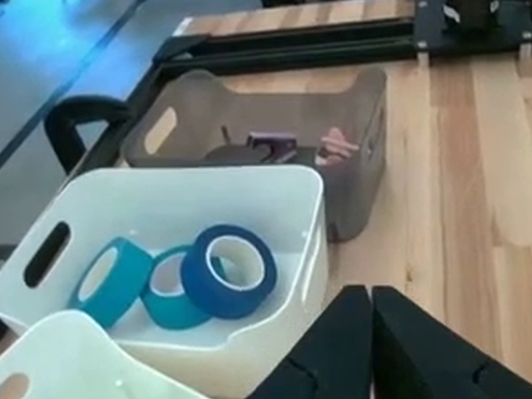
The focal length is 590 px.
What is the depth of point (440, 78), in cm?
60.8
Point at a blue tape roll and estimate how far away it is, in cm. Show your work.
Location: (228, 295)
Endpoints: (191, 247), (266, 297)
Span in pixels = √((266 − 191)² + (297 − 247)²) = 90 px
Actual span ≈ 5.9 cm
Distance from the camera = focal length × actual span ÷ span in pixels = 590 × 5.9 ÷ 90 = 38.7 cm
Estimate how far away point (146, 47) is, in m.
2.917
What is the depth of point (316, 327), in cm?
8.6
